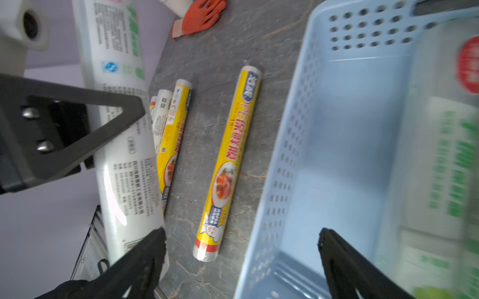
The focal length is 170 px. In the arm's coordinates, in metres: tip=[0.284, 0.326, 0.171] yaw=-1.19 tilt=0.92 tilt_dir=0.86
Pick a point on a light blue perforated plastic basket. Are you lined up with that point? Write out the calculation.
Light blue perforated plastic basket: pixel (331, 163)
Spot straight below the gripper: (302, 222)
Error right in the image ≈ 0.045 m
Error up in the image ≈ 0.069 m
Image right, in the arm's axes = (cos(yaw), sin(yaw)) = (cos(-1.19), sin(-1.19)) = (0.372, -0.928)
Image up, in the arm's axes = (-sin(yaw), cos(yaw)) = (0.928, 0.372)
Move = error right · image right + error up · image up = 0.045 · (0.372, -0.928) + 0.069 · (0.928, 0.372) = (0.081, -0.016) m
Goal = tip + move = (0.284, 0.326) + (0.081, -0.016) = (0.365, 0.310) m
Distance to move = √(0.081² + (-0.016)²) = 0.083 m
Lined up (within 0.02 m)? 0.083 ≥ 0.02, so no
